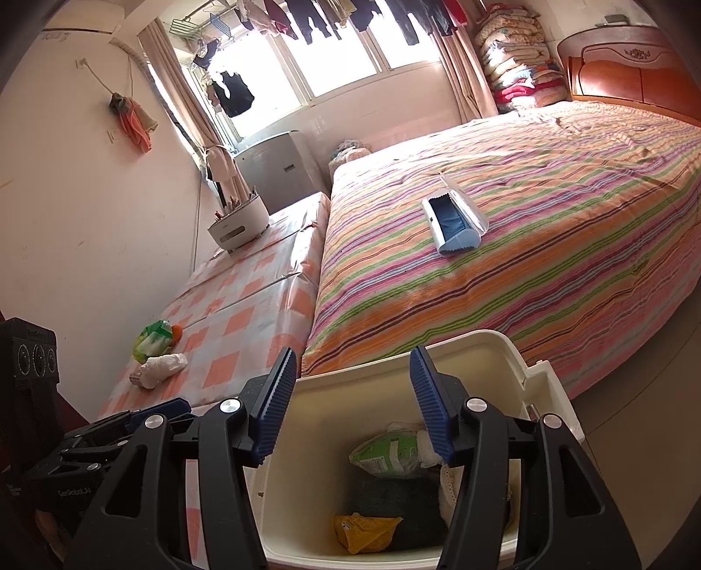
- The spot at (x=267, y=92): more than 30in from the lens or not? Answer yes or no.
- Yes
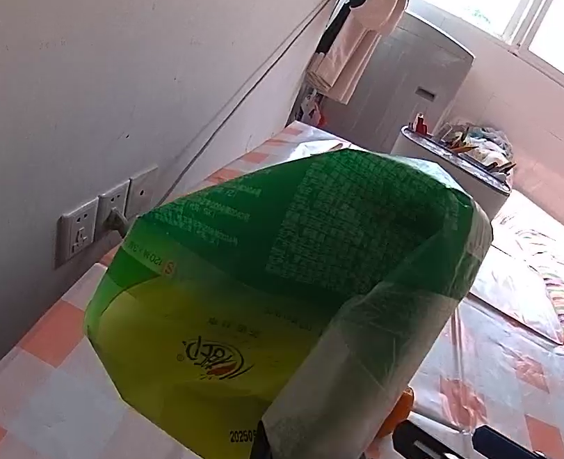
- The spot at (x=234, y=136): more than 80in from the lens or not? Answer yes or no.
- No
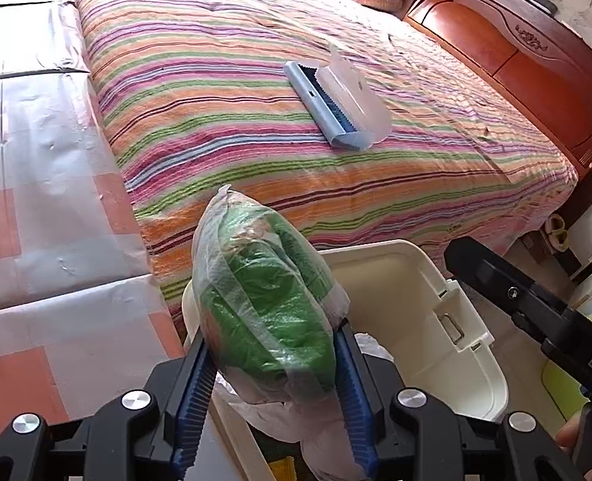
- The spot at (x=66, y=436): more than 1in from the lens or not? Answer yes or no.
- Yes
